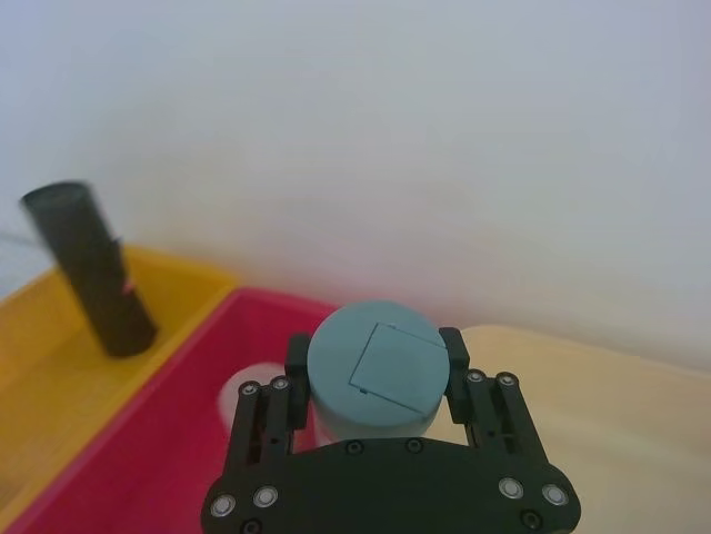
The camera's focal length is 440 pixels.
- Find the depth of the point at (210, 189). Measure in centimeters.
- 40.7 cm
